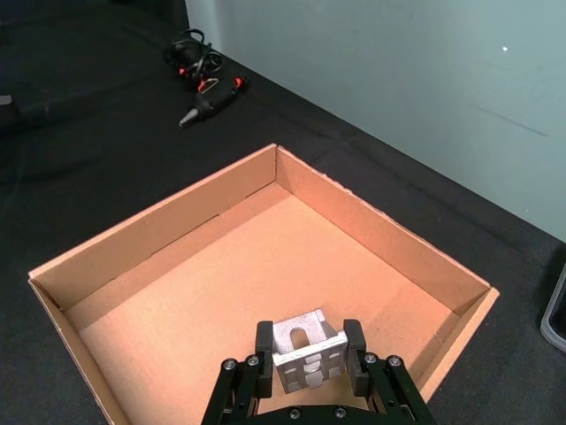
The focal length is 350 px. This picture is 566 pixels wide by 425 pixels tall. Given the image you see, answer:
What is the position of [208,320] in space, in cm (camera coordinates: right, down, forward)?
(-4.8, 7.0, 22.7)

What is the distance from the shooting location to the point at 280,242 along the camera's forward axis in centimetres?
27.6

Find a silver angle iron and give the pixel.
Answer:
[306,346]

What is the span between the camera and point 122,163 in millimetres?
336

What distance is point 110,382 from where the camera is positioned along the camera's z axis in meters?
0.199

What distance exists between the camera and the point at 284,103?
0.428m

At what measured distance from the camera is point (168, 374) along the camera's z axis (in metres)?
0.203

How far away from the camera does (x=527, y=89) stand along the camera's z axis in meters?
0.486

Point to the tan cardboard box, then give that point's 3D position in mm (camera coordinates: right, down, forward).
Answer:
(158, 229), at (-90, 12, 253)

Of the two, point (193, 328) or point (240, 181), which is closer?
point (193, 328)

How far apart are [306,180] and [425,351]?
0.502 ft

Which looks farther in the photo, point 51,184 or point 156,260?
point 51,184

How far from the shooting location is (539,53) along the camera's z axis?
457 mm

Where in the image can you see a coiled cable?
[198,69]

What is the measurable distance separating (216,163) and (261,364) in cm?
24.0

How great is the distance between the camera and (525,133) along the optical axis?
51.4cm

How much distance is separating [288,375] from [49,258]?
0.209 metres

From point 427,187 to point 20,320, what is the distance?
0.340 m

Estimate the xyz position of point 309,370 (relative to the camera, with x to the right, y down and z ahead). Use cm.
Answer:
(1.2, 6.9, 15.3)

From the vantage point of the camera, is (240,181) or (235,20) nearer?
(240,181)
